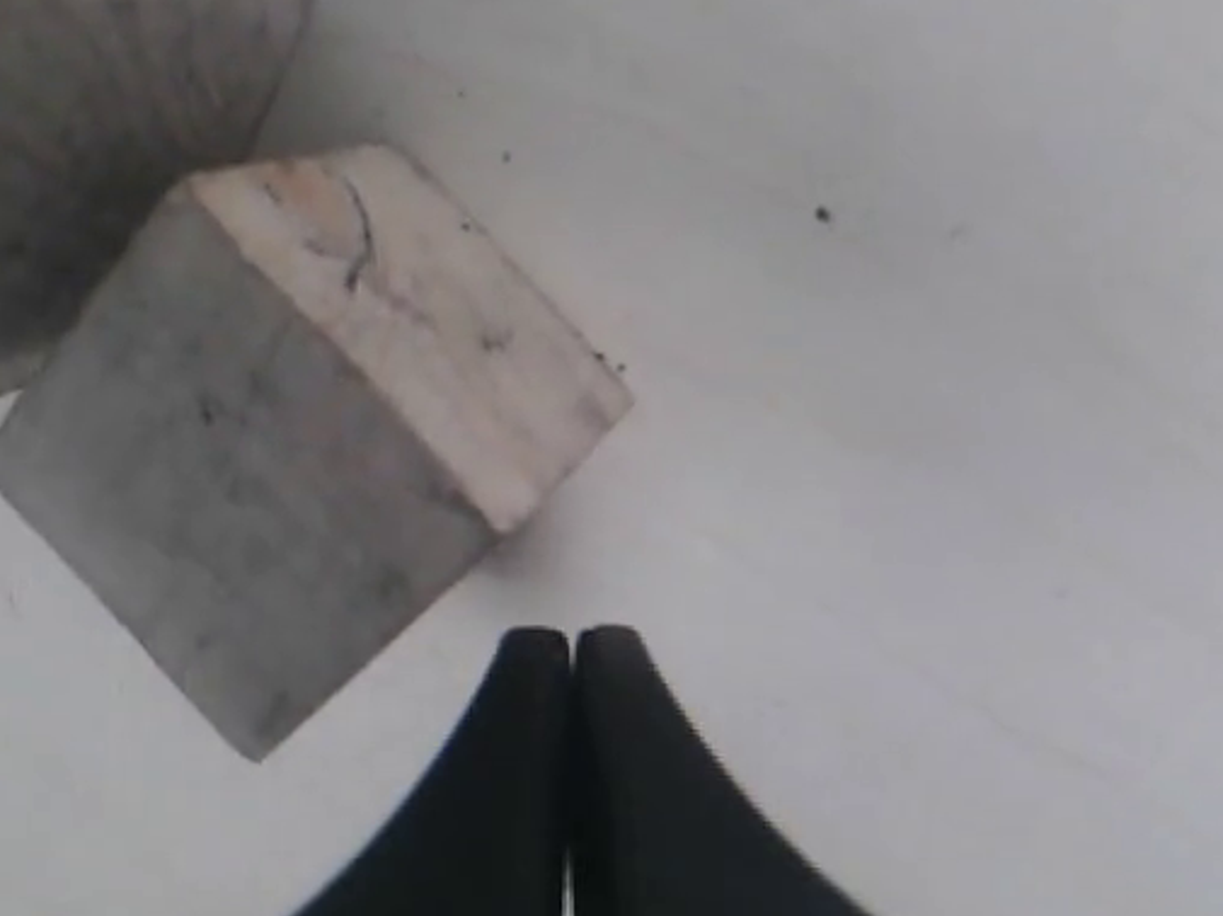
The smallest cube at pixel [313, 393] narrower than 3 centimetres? no
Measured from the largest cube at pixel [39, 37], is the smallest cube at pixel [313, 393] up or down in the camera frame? down
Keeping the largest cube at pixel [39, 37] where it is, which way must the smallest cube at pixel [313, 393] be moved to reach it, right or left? left
